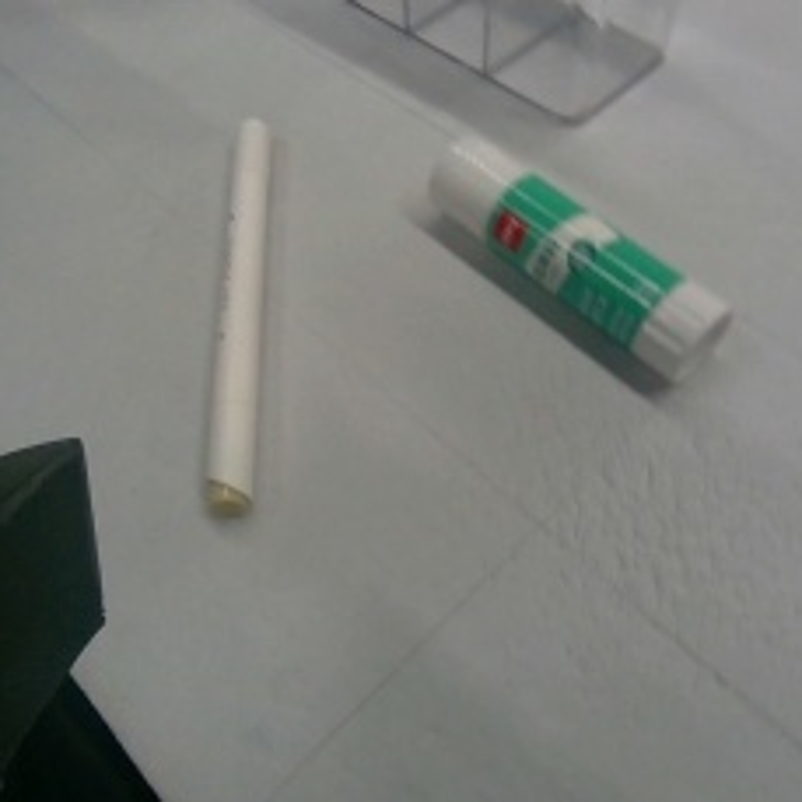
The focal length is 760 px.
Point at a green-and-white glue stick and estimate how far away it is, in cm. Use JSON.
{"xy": [642, 302], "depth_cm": 20.2}
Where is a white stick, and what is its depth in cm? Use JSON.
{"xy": [239, 341], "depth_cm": 21.9}
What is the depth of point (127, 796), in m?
0.169
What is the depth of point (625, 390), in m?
0.215
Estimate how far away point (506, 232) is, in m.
0.223
